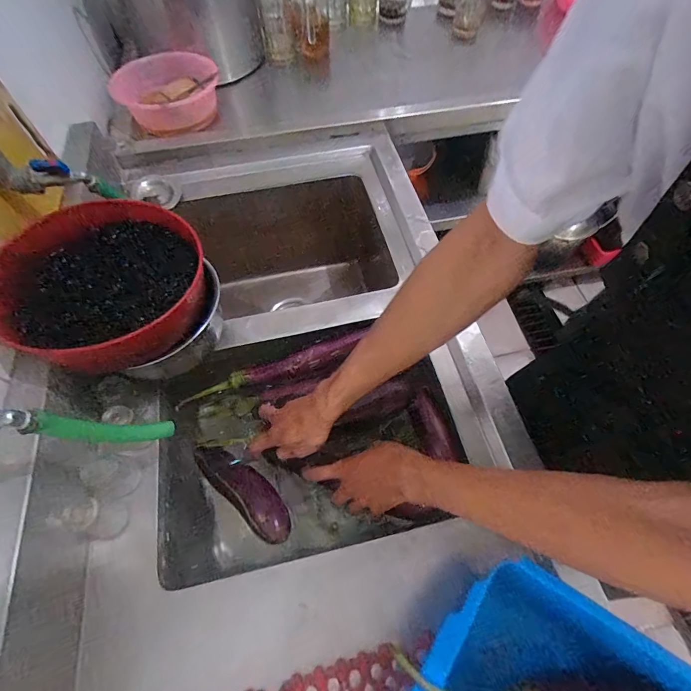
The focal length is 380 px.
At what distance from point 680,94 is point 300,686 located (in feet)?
1.849

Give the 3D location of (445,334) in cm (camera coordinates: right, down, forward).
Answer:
(10.3, -1.1, 38.8)

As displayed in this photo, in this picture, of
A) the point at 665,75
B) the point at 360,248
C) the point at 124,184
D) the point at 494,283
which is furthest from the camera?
the point at 360,248

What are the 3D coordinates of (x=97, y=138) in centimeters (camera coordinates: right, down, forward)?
(-44.8, -37.4, 68.7)

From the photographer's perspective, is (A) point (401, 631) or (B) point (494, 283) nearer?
(B) point (494, 283)

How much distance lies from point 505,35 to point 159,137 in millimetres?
1062

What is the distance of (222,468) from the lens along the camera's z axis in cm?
52.1

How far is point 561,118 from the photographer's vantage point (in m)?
0.254

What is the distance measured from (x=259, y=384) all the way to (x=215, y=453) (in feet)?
0.379

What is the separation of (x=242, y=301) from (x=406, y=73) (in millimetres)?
922

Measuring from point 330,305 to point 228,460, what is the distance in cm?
27.9

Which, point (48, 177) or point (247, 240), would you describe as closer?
point (48, 177)

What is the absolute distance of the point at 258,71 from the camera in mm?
939

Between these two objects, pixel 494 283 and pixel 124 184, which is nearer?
pixel 494 283

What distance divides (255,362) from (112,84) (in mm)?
678

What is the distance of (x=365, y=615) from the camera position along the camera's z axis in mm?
417

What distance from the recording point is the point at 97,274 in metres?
0.465

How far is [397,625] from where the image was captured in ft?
1.349

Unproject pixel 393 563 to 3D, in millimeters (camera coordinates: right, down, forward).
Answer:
(56, 254, 443)

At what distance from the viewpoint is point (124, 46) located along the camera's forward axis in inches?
36.01

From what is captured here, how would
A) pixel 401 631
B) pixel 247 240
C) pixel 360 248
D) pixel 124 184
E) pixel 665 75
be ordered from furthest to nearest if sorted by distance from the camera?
1. pixel 360 248
2. pixel 247 240
3. pixel 124 184
4. pixel 401 631
5. pixel 665 75

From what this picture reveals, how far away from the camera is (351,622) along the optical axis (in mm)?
415

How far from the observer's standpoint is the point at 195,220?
0.774 metres
